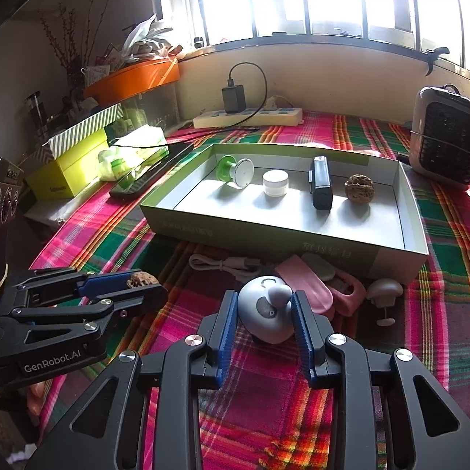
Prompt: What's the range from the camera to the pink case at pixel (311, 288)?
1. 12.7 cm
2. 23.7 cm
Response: 1. 12.7 cm

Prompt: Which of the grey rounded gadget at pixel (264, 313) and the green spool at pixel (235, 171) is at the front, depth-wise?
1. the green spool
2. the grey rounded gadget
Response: 2. the grey rounded gadget

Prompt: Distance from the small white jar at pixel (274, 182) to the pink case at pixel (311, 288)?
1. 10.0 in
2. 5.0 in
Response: 2. 5.0 in

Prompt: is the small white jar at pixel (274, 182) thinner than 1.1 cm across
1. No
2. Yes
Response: 1. No

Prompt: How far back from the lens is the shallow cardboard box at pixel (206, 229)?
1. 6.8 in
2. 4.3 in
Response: 1. 6.8 in

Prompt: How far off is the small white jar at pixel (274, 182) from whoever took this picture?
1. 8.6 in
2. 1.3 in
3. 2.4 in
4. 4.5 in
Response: 1. 8.6 in

